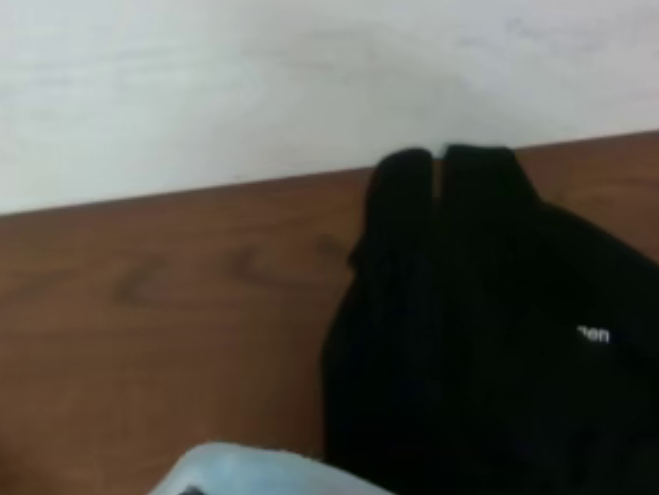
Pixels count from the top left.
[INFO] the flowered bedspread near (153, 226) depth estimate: Not in view.
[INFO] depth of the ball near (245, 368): Not in frame.
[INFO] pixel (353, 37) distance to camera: 0.54 metres.
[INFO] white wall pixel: (195, 3)
